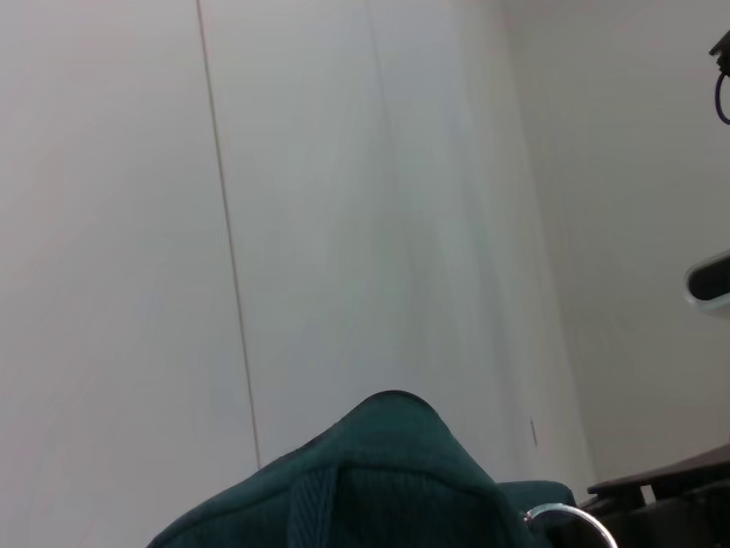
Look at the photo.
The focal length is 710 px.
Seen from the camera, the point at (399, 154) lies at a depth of 1.0 m.
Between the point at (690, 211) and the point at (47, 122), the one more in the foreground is the point at (47, 122).
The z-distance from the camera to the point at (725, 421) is 1.4 m.
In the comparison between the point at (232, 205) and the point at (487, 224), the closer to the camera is the point at (232, 205).
